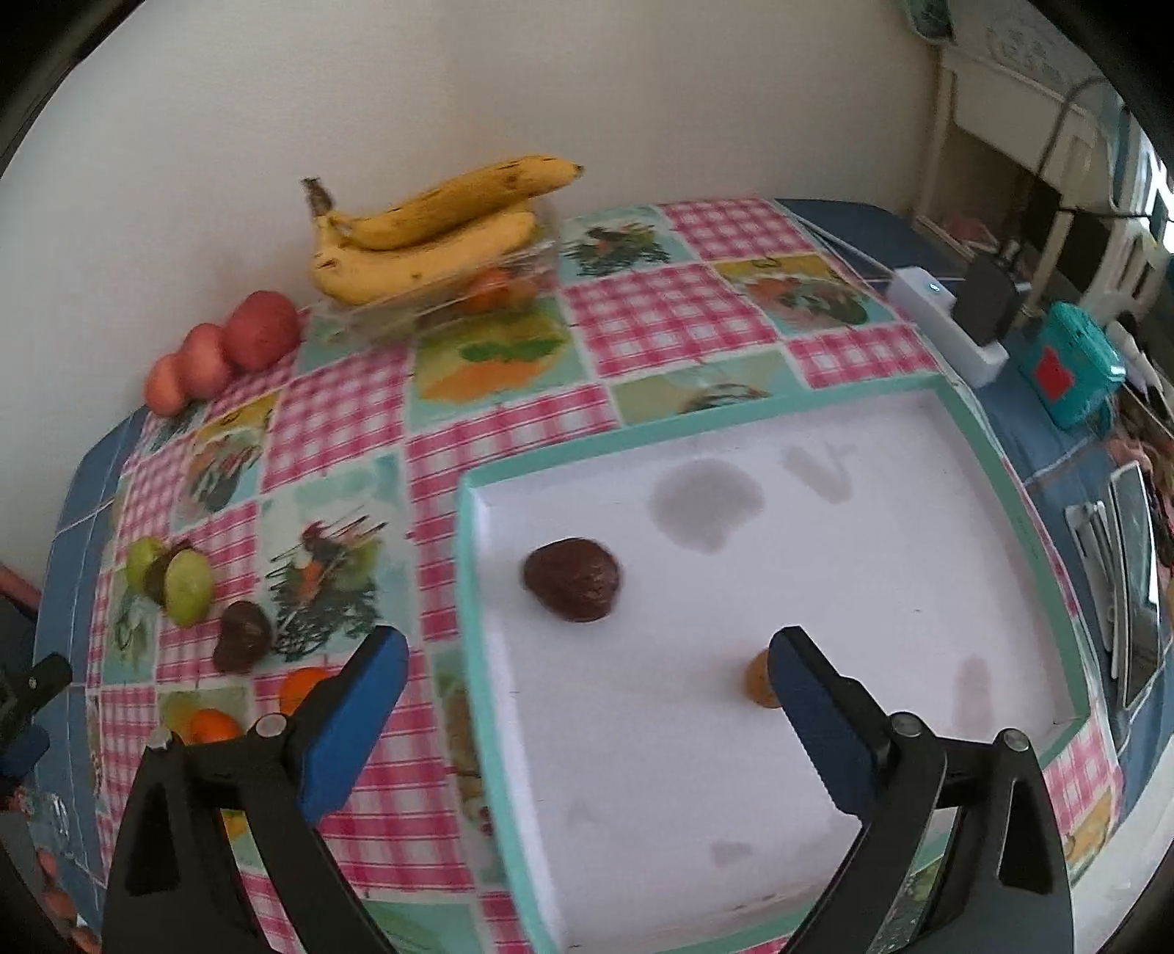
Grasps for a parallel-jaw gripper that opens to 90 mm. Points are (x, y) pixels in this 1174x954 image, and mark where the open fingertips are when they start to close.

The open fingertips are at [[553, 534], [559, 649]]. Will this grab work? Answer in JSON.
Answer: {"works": true}

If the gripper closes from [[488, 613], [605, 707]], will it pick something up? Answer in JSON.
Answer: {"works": false, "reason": "misses"}

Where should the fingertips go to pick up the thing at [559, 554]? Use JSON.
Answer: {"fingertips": [[573, 646], [574, 534]]}

